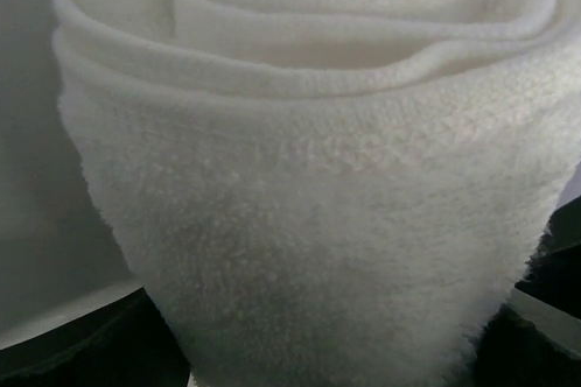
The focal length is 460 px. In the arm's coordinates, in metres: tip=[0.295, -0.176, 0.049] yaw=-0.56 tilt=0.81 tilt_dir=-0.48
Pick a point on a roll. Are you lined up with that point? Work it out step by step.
Roll: at (323, 169)
Going straight down, the gripper lands at: (252, 197)
Gap right in the image ≈ -0.031 m (as if seen from straight overhead; perspective puts the point's pixel right of the landing spot)
Gap up in the image ≈ 0.082 m
Image right, in the arm's axes = (cos(yaw), sin(yaw)) = (cos(-0.56), sin(-0.56)) = (0.847, -0.531)
Image up, in the arm's axes = (-sin(yaw), cos(yaw)) = (0.531, 0.847)
Move = gap right × image right + gap up × image up = -0.031 × (0.847, -0.531) + 0.082 × (0.531, 0.847) = (0.017, 0.086) m
New position = tip + move = (0.295, -0.176) + (0.017, 0.086) = (0.312, -0.090) m
Distance to move = √(0.017² + 0.086²) = 0.088 m
Lined up (within 0.02 m)? 0.088 ≥ 0.02, so no
